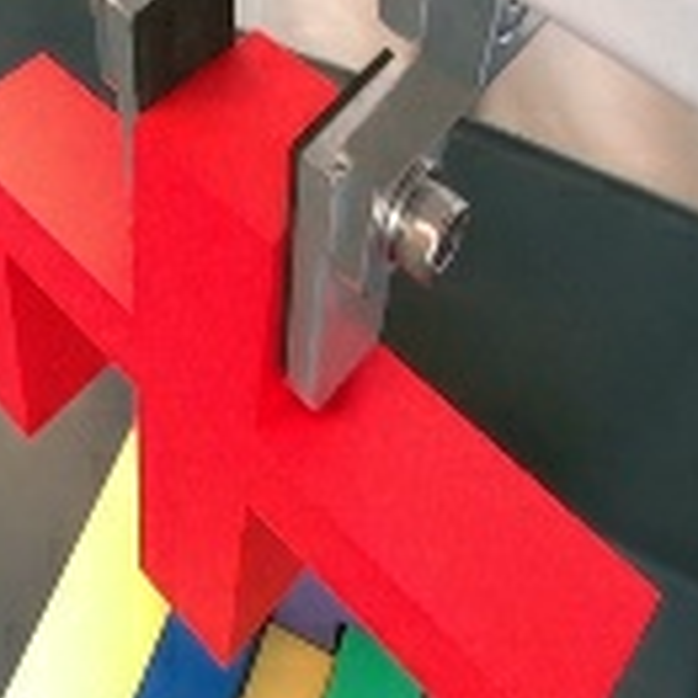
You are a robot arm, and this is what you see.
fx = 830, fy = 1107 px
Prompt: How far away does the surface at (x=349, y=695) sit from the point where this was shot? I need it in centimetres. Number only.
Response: 34.5

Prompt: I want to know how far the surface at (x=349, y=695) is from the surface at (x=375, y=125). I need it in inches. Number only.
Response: 10.5

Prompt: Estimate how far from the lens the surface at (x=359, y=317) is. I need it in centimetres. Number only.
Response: 13.3

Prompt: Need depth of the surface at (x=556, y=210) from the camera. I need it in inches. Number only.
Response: 16.6

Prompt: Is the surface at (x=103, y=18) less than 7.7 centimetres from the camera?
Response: No.

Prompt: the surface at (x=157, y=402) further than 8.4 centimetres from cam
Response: Yes.

